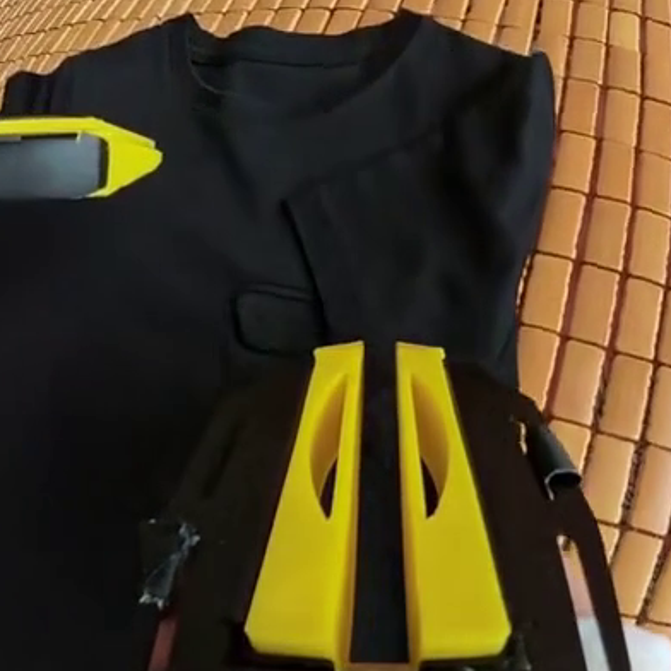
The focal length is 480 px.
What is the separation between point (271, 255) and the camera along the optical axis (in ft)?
0.814

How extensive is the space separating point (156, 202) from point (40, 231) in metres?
0.097

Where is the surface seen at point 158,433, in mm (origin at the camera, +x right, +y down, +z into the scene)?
(-94, 51, 241)

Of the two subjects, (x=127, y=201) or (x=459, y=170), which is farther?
(x=127, y=201)

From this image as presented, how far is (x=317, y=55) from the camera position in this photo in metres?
0.275

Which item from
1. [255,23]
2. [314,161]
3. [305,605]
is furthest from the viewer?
[255,23]

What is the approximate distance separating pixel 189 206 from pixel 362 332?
133 mm

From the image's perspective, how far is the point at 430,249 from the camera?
22.3 centimetres

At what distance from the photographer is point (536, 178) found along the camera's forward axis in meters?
0.215

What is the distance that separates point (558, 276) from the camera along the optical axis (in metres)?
0.209

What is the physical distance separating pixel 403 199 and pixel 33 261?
247 millimetres

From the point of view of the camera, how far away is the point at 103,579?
0.227m

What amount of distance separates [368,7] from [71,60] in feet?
0.827

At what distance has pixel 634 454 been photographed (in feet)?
0.591

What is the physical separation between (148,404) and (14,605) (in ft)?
0.545

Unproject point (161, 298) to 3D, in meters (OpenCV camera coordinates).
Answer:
(-0.097, -0.021, 0.261)

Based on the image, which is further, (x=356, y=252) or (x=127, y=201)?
(x=127, y=201)

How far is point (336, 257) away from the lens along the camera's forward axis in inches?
9.29

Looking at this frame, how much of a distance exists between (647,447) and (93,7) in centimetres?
55.8

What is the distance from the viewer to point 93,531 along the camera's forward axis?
236mm

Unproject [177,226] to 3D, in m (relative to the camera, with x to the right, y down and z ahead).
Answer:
(-0.093, -0.063, 0.269)

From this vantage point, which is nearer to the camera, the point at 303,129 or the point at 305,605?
the point at 305,605

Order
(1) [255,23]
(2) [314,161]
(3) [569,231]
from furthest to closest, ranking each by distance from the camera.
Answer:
(1) [255,23] > (2) [314,161] > (3) [569,231]
